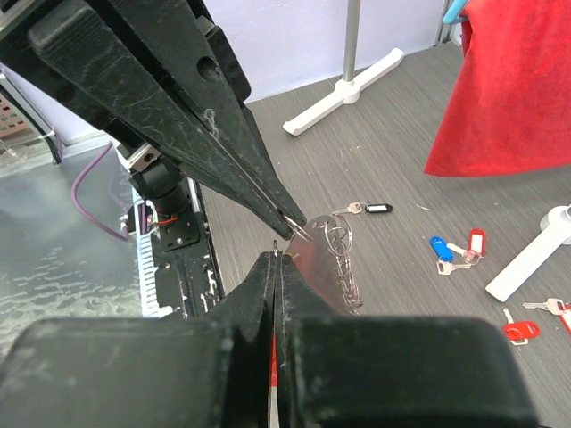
| foreground pick, the spot at pixel (507, 319) vs the spot at pixel (182, 117) | the spot at pixel (182, 117) |
| more remote of the spot at pixel (558, 106) and the spot at pixel (24, 376) | the spot at pixel (558, 106) |
| estimated 3D distance, the spot at pixel (182, 117) to the spot at pixel (288, 197) | 6 centimetres |
| closer one (the spot at pixel (275, 176), the spot at pixel (494, 58)) | the spot at pixel (275, 176) |
| the spot at pixel (288, 197) z distance from camera | 16 centimetres |
